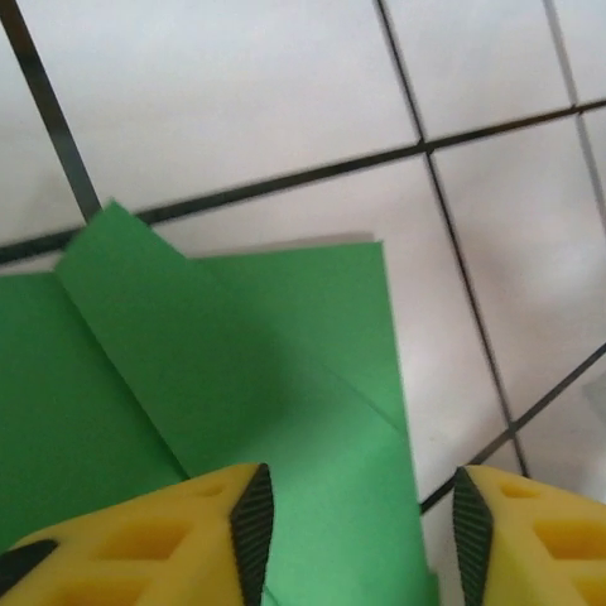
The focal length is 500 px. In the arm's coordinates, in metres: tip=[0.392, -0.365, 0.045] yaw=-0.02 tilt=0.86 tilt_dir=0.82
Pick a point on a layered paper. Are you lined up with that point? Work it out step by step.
Layered paper: at (246, 380)
Where the gripper would land if lowered vertically: (279, 463)
Gap right in the image ≈ -0.008 m
Gap up in the image ≈ 0.020 m
Image right, in the arm's axes = (cos(yaw), sin(yaw)) = (cos(-0.02), sin(-0.02)) = (1.000, -0.020)
Image up, in the arm's axes = (-sin(yaw), cos(yaw)) = (0.020, 1.000)
Move = gap right · image right + gap up · image up = -0.008 · (1.000, -0.020) + 0.020 · (0.020, 1.000) = (-0.008, 0.020) m
Target = tip + move = (0.392, -0.365) + (-0.008, 0.020) = (0.384, -0.345) m
Length of the move = √((-0.008)² + 0.020²) = 0.022 m
Lined up (within 0.02 m)? 0.022 ≥ 0.02, so no
